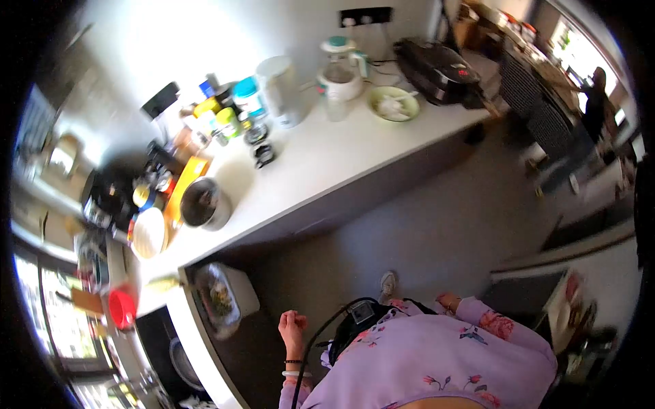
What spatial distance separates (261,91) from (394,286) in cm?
136.0

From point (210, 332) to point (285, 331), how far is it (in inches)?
15.63

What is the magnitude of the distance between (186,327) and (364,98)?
1.110 m

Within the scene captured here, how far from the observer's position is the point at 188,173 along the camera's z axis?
0.724 m

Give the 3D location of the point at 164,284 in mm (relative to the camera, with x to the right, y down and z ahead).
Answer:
(-653, 302, 580)

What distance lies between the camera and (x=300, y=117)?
783 mm

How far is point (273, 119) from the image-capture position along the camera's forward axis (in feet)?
2.448

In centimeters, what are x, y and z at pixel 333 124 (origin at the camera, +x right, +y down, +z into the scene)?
(0.3, -32.5, 78.6)

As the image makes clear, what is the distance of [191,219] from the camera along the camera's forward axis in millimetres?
643

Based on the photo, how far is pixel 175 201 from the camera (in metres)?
0.691

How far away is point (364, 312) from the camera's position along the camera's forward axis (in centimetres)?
45.9

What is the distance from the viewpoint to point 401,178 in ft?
4.388

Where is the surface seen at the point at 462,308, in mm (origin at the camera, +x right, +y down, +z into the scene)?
(244, 190, 303)

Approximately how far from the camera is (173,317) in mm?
554

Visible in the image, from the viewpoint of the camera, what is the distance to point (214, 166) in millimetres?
746

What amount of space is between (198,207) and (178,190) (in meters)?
0.192

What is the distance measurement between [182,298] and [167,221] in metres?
0.315
